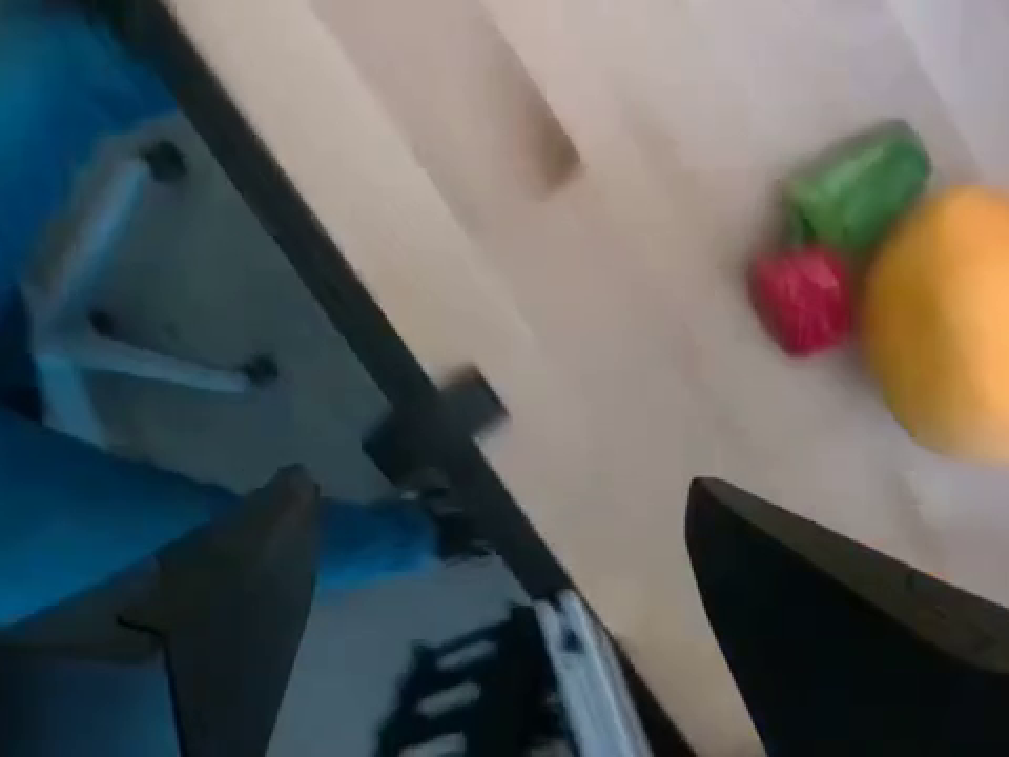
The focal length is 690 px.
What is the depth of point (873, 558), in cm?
7.9
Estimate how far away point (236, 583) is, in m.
0.071
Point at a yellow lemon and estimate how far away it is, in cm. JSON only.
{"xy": [989, 337], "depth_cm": 16.3}
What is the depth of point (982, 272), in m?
0.163
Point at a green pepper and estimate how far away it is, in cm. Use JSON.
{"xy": [854, 192], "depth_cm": 19.2}
